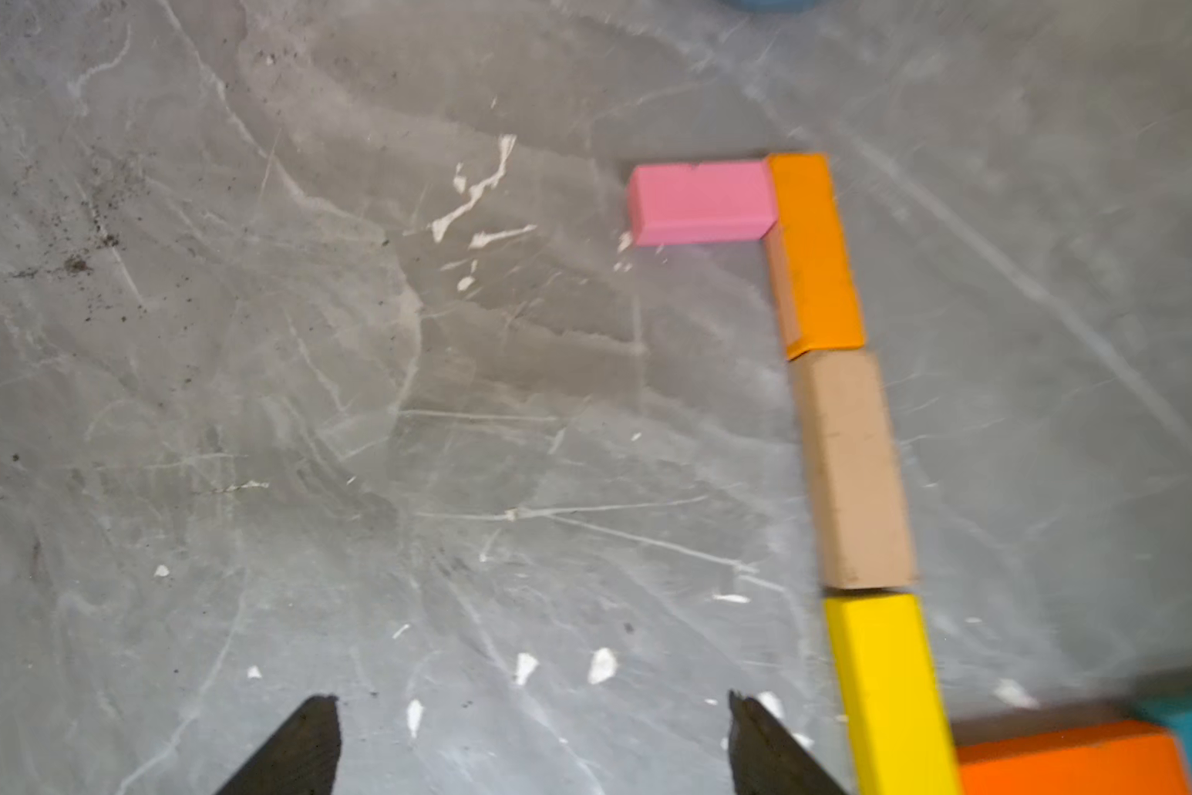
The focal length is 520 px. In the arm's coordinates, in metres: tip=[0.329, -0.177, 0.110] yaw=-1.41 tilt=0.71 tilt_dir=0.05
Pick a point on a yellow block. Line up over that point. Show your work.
Yellow block: at (897, 731)
Spot straight below the gripper: (498, 643)
Error right in the picture ≈ 0.142 m
Error up in the picture ≈ -0.028 m
Picture right, in the arm's axes = (cos(yaw), sin(yaw)) = (cos(-1.41), sin(-1.41)) = (0.160, -0.987)
Picture up, in the arm's axes = (-sin(yaw), cos(yaw)) = (0.987, 0.160)
Move = error right * picture right + error up * picture up = 0.142 * (0.160, -0.987) + (-0.028) * (0.987, 0.160) = (-0.005, -0.145) m
Goal = tip + move = (0.329, -0.177) + (-0.005, -0.145) = (0.324, -0.322) m
Length of the move = sqrt((-0.005)^2 + (-0.145)^2) = 0.145 m
Lined up before moving (within 0.02 m)? 0.145 >= 0.02, so no
